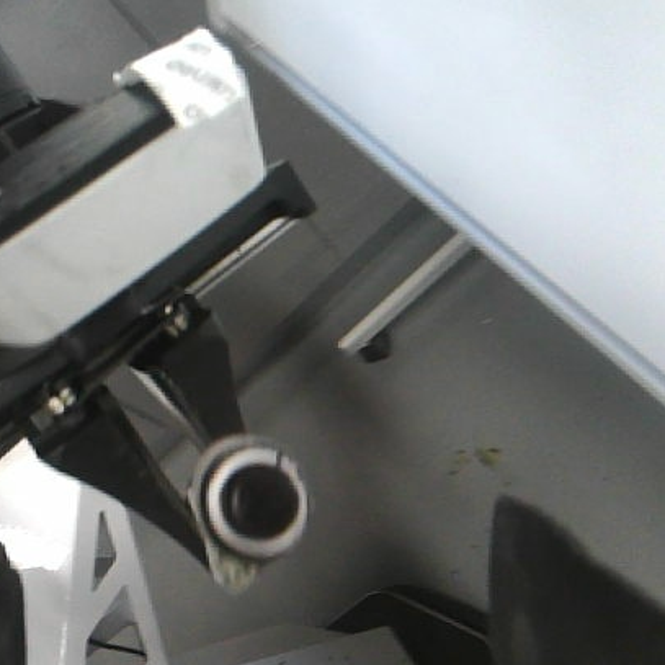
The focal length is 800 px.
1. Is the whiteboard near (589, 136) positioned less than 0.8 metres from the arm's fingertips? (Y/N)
Y
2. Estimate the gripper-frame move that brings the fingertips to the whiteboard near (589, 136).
right 0.170 metres / up 0.038 metres / forward 0.332 metres
